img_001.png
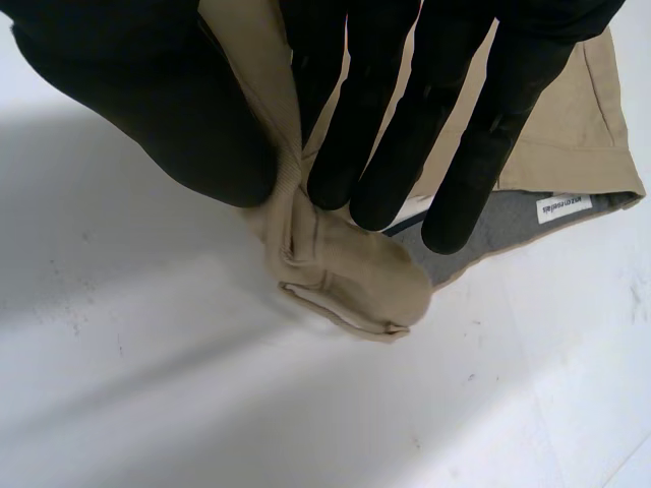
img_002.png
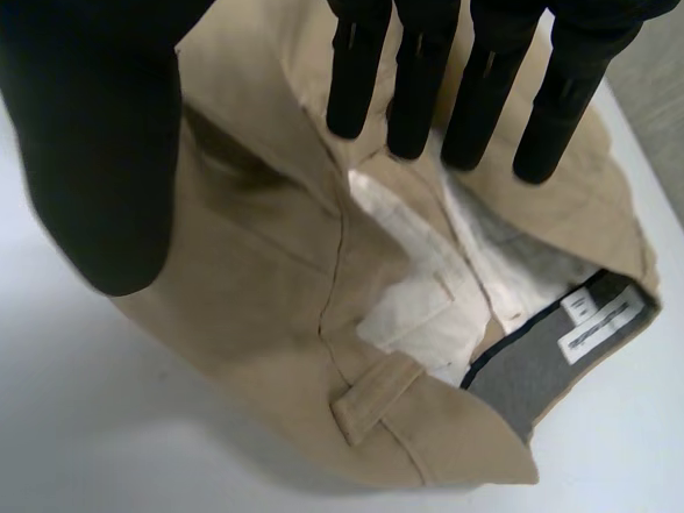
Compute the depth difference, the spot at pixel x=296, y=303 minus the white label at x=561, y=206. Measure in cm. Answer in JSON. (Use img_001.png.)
{"answer_cm": -11.5}
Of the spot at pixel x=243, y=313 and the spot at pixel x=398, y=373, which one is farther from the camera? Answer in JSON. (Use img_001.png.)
{"answer": "spot at pixel x=398, y=373"}
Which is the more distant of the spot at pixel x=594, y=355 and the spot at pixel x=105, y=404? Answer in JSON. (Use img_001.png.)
{"answer": "spot at pixel x=594, y=355"}
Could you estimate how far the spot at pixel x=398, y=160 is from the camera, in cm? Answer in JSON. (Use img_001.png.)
{"answer_cm": 12.7}
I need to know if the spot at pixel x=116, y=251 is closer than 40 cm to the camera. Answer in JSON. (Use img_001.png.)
{"answer": true}
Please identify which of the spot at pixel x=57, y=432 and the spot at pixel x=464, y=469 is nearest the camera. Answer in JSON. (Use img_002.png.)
{"answer": "spot at pixel x=57, y=432"}
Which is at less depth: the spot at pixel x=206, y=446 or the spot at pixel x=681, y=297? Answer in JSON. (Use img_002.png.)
{"answer": "spot at pixel x=206, y=446"}
